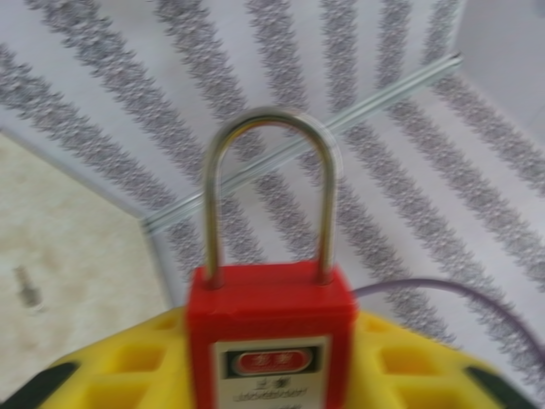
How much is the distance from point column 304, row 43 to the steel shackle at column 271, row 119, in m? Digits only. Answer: 0.655
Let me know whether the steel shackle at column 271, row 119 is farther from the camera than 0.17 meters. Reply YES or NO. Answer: NO.
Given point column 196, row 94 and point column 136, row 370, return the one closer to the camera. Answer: point column 136, row 370
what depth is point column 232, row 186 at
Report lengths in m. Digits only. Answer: 0.902
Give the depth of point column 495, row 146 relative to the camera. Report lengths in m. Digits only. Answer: 0.789
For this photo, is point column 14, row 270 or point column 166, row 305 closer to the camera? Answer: point column 14, row 270
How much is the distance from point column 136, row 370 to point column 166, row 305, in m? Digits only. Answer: 0.728
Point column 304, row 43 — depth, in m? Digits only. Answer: 0.657
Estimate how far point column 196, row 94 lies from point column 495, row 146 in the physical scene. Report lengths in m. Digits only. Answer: 0.699
